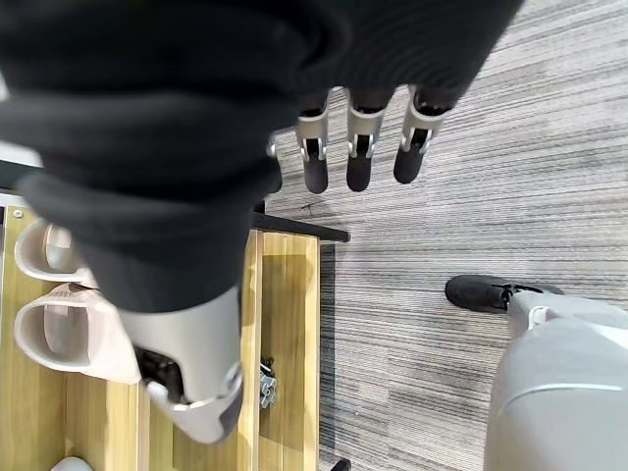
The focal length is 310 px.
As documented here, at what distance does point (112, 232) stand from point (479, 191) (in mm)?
652

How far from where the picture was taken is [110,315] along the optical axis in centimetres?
37.0

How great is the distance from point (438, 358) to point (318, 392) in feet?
0.83

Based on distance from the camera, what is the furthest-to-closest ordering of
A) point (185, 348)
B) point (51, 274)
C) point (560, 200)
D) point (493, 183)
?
point (493, 183)
point (560, 200)
point (51, 274)
point (185, 348)

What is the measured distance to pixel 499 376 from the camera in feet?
0.49

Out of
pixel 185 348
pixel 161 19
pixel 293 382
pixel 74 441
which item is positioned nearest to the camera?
pixel 161 19

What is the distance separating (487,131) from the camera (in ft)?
1.88

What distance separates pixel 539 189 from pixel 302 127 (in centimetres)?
56.2

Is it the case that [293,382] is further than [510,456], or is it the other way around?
[293,382]

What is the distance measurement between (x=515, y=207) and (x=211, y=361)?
2.072ft

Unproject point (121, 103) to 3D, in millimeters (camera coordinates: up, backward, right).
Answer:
(19, -39, -23)

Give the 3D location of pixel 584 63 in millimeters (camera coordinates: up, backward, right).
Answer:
(309, -494, 466)

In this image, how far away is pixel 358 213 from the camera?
71.4cm

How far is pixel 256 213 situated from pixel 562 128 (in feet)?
1.74

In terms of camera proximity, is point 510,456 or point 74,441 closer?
point 510,456

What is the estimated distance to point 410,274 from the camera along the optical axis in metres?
0.64

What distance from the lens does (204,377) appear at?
62mm

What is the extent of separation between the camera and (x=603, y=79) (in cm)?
48.0

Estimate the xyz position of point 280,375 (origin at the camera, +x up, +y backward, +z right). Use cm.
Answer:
(-27.9, -68.5, -4.6)

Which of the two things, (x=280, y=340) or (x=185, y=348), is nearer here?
(x=185, y=348)

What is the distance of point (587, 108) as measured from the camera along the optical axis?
49.2 cm

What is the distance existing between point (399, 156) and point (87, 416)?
50.8cm

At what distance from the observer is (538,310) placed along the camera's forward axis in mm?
268
